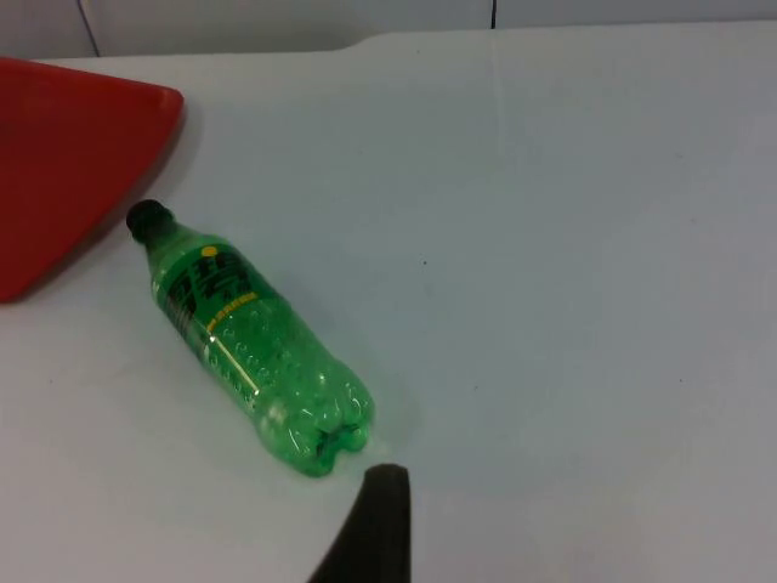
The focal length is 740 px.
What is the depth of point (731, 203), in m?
0.554
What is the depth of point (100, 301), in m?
0.522
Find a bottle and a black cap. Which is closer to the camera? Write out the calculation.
Bottle: at (308, 406), depth ≈ 40.8 cm
Black cap: at (147, 215), depth ≈ 52.0 cm
Depths: 40.8 < 52.0
Closer to the camera: bottle
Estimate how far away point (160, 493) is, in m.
0.426
